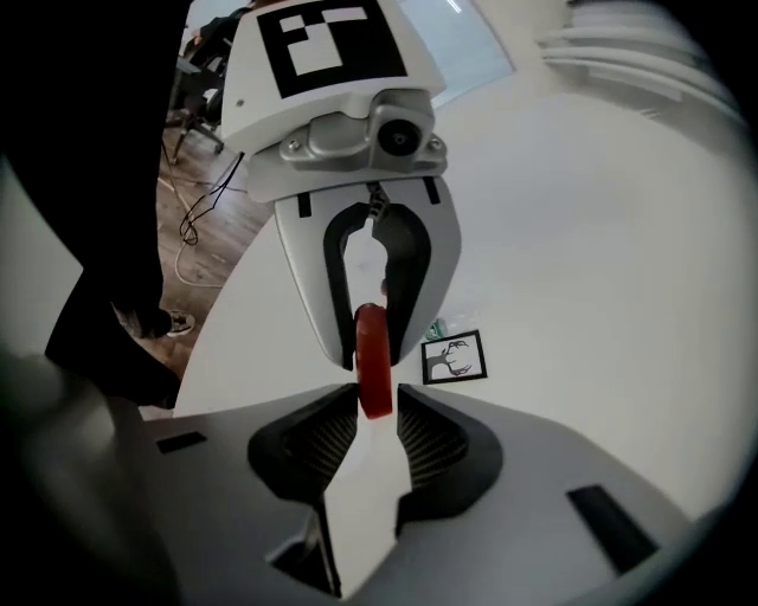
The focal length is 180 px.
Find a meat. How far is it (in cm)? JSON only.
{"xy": [372, 354], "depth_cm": 8.4}
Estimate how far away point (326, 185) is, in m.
0.090
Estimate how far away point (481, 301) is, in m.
0.557
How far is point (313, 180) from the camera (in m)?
0.089
